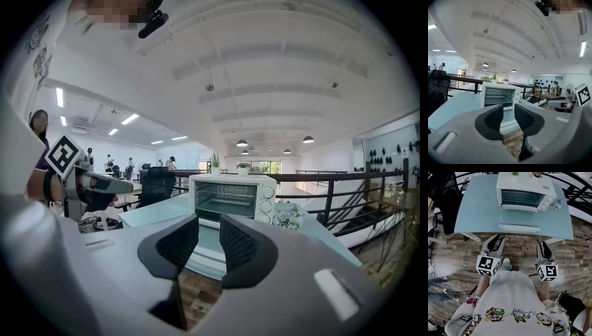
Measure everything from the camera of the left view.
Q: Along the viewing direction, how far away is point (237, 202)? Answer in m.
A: Around 0.64 m.
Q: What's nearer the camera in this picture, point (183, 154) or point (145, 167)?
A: Point (145, 167).
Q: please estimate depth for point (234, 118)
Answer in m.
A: Around 4.20 m.
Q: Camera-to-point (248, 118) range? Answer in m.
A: Around 4.06 m.
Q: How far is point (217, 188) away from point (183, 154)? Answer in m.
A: Around 5.40 m.
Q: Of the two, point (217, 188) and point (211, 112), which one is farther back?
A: Point (211, 112).
